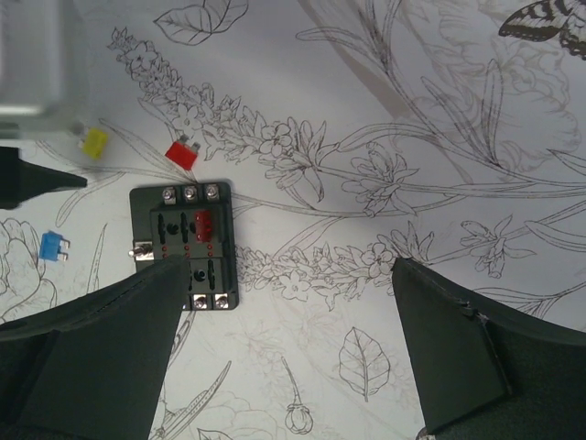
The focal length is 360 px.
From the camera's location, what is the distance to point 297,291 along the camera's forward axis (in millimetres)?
238

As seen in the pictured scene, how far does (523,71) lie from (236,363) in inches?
10.19

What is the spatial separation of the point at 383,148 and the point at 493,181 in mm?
69

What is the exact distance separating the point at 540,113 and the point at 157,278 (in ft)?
0.749

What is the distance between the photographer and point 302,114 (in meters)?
0.230

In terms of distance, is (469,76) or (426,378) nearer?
(426,378)

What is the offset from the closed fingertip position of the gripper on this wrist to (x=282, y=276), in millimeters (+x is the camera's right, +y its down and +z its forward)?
(-3, 18, 90)

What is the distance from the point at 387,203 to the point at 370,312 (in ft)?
0.234

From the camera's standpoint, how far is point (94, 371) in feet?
0.266

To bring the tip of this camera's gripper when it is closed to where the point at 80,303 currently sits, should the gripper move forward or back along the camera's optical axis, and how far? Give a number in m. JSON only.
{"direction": "back", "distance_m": 0.058}

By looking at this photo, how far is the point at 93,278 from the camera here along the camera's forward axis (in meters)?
0.257

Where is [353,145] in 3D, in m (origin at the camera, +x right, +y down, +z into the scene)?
(0.037, -0.048, 0.227)

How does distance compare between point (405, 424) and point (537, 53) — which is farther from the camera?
point (405, 424)

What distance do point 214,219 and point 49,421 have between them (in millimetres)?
158

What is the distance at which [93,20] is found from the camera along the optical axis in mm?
244

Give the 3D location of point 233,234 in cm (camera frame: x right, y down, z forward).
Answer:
(-4.1, 0.8, 24.1)

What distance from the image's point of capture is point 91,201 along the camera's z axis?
0.831 feet

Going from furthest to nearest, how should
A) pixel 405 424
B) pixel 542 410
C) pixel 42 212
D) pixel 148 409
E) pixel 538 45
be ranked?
pixel 42 212
pixel 405 424
pixel 538 45
pixel 148 409
pixel 542 410

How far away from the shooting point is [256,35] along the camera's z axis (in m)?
0.230

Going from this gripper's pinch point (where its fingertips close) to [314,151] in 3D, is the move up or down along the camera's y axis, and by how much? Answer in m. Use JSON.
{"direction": "up", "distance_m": 0.063}

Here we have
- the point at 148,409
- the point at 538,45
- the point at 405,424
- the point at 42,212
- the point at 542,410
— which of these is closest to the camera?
the point at 542,410

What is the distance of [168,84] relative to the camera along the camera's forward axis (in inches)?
9.44

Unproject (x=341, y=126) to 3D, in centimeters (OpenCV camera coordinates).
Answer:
(2.9, -6.1, 22.7)

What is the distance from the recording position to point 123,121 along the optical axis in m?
0.246

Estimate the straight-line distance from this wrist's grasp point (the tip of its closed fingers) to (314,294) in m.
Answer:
0.095

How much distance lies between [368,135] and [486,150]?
0.235ft

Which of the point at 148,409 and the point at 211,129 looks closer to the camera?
the point at 148,409
